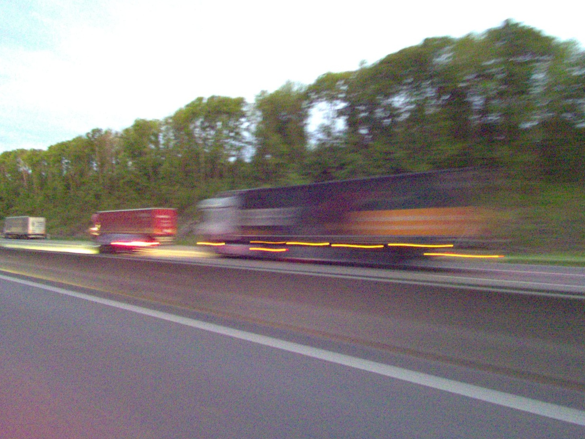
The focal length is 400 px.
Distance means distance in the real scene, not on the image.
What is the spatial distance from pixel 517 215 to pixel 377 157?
5051 cm

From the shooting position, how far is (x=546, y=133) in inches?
2163

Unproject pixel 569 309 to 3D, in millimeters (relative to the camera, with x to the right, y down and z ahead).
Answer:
(2666, 846, 3849)

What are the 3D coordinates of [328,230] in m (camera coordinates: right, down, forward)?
(1.77, 0.49, 19.34)

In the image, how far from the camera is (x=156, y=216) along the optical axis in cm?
4314

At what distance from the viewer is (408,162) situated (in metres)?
55.7

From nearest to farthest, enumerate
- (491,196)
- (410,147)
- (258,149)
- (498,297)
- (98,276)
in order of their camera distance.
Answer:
(498,297), (98,276), (491,196), (410,147), (258,149)

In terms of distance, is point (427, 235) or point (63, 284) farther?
point (427, 235)

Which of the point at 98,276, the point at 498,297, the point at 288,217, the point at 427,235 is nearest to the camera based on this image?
the point at 498,297

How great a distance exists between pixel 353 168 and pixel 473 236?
4627cm

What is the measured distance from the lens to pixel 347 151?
212 ft

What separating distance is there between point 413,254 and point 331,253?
410cm

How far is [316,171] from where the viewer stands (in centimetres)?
7049

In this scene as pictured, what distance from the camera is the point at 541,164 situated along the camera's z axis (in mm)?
52104

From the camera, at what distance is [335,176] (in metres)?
63.7

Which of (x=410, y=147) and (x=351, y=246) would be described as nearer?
(x=351, y=246)

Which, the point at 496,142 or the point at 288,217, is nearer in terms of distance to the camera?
the point at 288,217

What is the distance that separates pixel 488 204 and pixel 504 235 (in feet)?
3.94

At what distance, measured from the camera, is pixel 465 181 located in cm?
1530

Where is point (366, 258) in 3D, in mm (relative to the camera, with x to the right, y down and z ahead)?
(3340, 1699, 18058)

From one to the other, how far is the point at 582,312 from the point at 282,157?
76.9 meters

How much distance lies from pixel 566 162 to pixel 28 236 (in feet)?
274

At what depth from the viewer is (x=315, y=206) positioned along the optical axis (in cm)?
1972
